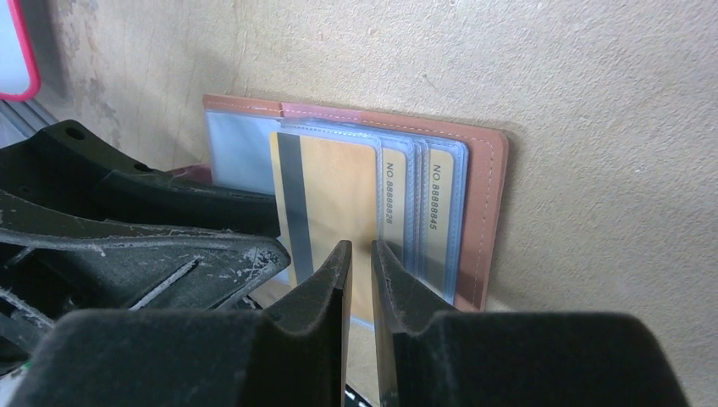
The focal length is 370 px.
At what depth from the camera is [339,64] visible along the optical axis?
0.145 metres

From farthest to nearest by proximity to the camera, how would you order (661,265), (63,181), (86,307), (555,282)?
(63,181), (86,307), (555,282), (661,265)

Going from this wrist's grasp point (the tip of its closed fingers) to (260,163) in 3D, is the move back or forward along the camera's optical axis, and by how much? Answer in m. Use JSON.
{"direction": "forward", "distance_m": 0.033}

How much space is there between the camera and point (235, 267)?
5.71 inches

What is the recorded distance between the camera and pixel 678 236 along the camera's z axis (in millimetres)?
100

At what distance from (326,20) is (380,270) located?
0.099m

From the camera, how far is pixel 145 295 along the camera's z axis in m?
0.146

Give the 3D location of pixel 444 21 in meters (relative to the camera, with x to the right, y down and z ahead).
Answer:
(0.025, -0.059, 0.115)

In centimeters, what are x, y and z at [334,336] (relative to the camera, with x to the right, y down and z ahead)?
(-0.7, 2.7, 7.8)

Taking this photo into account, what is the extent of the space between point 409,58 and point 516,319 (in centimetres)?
11.2

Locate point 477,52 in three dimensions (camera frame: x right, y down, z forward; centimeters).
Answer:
(3.5, -4.9, 11.3)

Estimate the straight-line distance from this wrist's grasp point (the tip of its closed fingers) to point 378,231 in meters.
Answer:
0.009

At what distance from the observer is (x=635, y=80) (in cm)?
9.3

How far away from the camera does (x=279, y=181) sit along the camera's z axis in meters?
0.173

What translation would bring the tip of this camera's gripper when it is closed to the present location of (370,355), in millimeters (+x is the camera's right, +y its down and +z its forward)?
(4, 64, 51)

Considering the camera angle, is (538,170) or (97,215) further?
(97,215)

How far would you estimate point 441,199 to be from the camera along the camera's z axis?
5.25 inches

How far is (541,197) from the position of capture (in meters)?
0.118

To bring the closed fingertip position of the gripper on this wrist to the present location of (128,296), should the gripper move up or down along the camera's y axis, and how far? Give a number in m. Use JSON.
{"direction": "down", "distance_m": 0.020}

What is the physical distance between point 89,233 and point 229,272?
0.050 meters

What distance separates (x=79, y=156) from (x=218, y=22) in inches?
3.54

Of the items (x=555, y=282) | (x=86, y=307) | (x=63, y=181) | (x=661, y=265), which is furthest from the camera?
(x=63, y=181)

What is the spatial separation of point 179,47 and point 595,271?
0.225 meters

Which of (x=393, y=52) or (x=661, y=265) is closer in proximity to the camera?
(x=661, y=265)

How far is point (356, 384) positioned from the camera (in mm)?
218

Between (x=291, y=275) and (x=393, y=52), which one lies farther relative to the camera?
(x=291, y=275)
